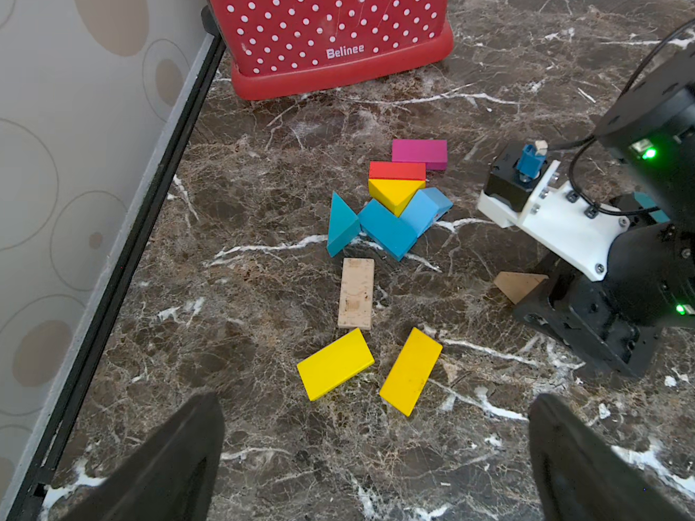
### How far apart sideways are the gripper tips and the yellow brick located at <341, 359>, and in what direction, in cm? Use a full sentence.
With respect to the gripper tips, the lateral displacement of the yellow brick located at <341, 359> is 2.5 centimeters left.

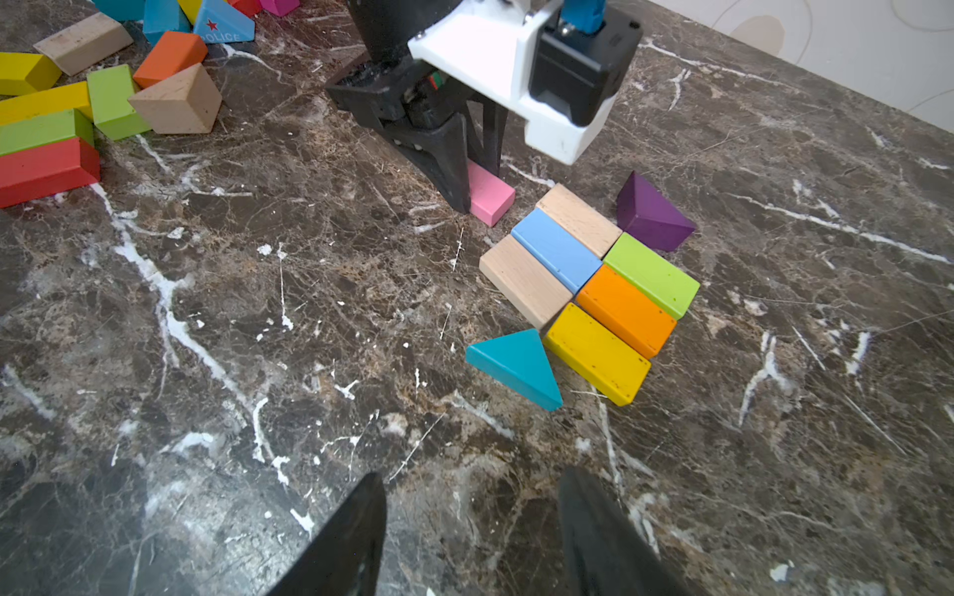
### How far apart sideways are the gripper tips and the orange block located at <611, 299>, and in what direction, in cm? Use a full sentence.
With respect to the gripper tips, the lateral displacement of the orange block located at <611, 299> is 8.7 centimeters right.

